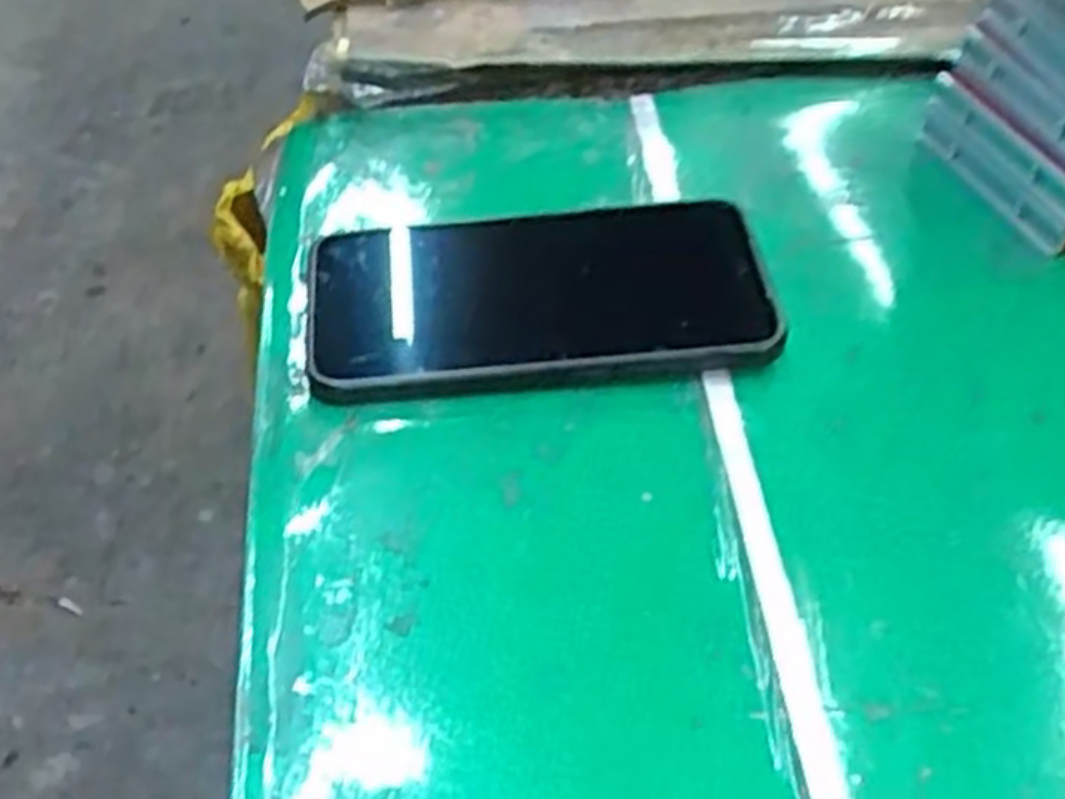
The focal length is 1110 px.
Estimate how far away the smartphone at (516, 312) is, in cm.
39.5
